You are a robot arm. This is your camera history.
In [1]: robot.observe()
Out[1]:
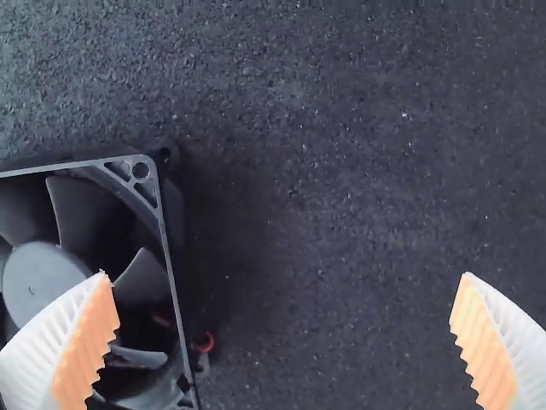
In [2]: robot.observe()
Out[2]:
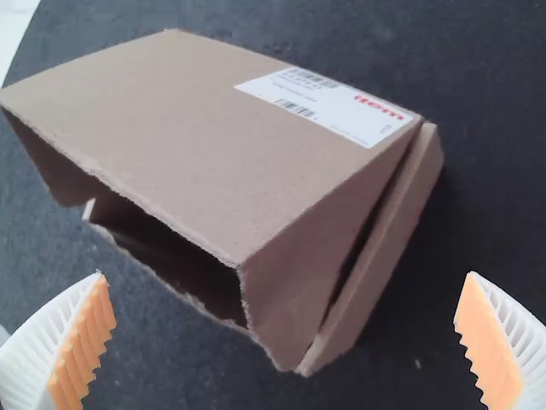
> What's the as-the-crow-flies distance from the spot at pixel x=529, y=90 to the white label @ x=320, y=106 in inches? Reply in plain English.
The Euclidean distance from the spot at pixel x=529, y=90 to the white label @ x=320, y=106 measures 6.5 inches.
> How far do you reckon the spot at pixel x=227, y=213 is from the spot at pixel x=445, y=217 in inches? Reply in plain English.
Going straight from the spot at pixel x=227, y=213 to the spot at pixel x=445, y=217 covers 7.2 inches.
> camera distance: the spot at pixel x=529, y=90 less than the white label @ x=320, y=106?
no
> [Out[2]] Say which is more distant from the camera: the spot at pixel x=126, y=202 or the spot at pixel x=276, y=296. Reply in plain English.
From the camera's viewpoint, the farther of the spot at pixel x=126, y=202 and the spot at pixel x=276, y=296 is the spot at pixel x=126, y=202.
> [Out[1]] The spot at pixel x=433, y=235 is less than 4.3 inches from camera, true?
no
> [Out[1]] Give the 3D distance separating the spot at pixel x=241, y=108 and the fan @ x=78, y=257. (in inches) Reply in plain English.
The spot at pixel x=241, y=108 and the fan @ x=78, y=257 sit about 2.8 inches from each other.
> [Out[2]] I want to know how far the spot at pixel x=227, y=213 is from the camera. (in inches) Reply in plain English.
The spot at pixel x=227, y=213 sits 5.6 inches from the camera.
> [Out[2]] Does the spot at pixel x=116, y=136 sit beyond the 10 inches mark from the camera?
no
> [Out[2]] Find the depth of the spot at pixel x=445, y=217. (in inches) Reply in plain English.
The camera is separated from the spot at pixel x=445, y=217 by 11.0 inches.
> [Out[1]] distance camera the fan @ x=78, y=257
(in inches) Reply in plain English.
As far as I can tell, the fan @ x=78, y=257 is 5.3 inches from the camera.
